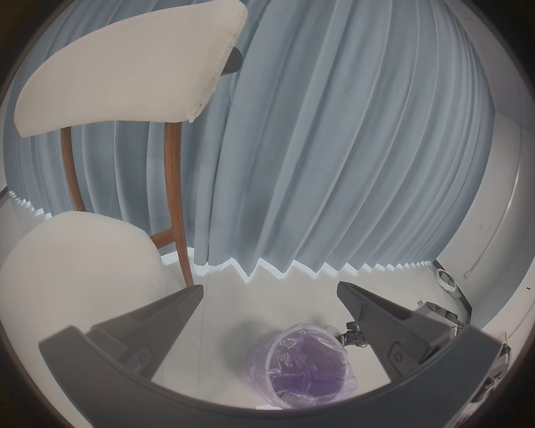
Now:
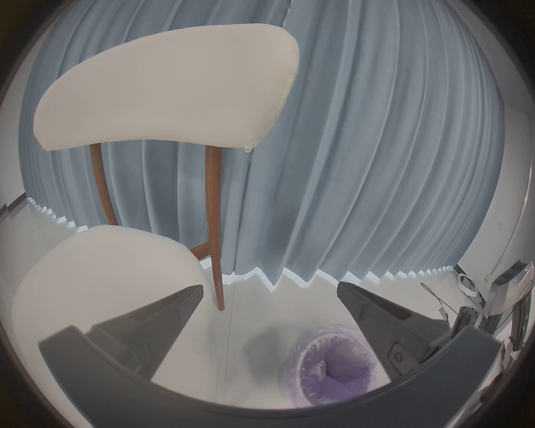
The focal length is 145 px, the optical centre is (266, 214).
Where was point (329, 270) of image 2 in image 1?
[305, 261]
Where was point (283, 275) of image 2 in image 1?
[259, 266]
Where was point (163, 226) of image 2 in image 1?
[134, 215]
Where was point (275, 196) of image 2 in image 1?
[248, 183]
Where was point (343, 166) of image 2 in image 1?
[320, 154]
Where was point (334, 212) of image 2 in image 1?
[309, 201]
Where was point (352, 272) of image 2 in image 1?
[329, 263]
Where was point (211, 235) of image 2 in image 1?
[173, 220]
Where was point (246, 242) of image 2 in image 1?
[218, 231]
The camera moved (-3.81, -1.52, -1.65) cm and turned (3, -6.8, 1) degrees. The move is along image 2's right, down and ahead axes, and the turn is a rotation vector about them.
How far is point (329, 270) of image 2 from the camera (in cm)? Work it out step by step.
Match in image 1: (305, 261)
Lens distortion: small
With the camera's turn undone = (305, 261) rotated by (-3, 6.8, -1) degrees = (326, 271)
Parallax in x = 326 - 329 = -3 px, too small to triangulate
Depth by eye ≈ 76.9 cm
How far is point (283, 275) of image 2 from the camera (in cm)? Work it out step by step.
Match in image 1: (259, 266)
Lens distortion: small
With the camera's turn undone = (259, 266) rotated by (-3, 6.8, -1) degrees = (277, 275)
Parallax in x = 277 - 283 = -6 px, too small to triangulate
Depth by eye ≈ 75.7 cm
